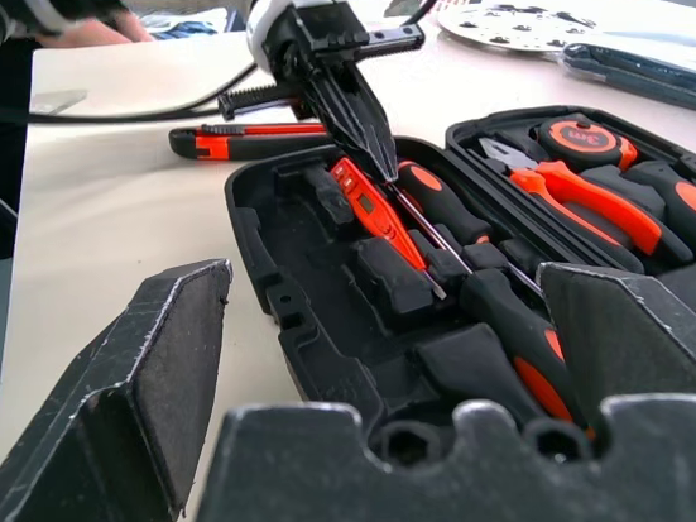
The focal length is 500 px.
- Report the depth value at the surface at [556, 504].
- 4.1 cm
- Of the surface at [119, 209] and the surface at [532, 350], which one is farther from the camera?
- The surface at [119, 209]
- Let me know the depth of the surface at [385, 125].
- 27.4 cm
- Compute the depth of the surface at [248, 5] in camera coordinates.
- 29.6 cm
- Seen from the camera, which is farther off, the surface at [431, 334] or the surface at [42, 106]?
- The surface at [42, 106]
